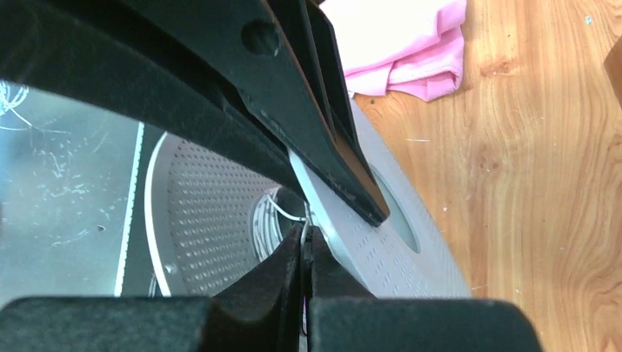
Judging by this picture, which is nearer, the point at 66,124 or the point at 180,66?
the point at 180,66

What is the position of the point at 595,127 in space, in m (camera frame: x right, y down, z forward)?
(0.237, -0.041, 0.303)

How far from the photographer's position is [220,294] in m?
0.08

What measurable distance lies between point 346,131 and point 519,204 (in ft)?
0.81

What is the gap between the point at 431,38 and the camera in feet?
1.12

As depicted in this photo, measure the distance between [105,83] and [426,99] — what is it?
0.33 metres

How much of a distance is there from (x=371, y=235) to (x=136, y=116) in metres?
0.08

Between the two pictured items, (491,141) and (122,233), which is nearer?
(491,141)

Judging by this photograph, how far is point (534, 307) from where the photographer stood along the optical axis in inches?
11.64

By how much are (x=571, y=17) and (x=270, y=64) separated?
358 millimetres

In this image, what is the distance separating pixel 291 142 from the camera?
0.10 metres

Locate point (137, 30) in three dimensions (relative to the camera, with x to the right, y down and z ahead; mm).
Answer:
(-36, -30, 79)

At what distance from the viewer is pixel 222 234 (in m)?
0.16

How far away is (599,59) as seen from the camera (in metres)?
0.31

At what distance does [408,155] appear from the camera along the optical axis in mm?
363

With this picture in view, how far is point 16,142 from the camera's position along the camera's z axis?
2.057ft

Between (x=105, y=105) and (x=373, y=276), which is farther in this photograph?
(x=373, y=276)

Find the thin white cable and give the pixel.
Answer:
(286, 215)
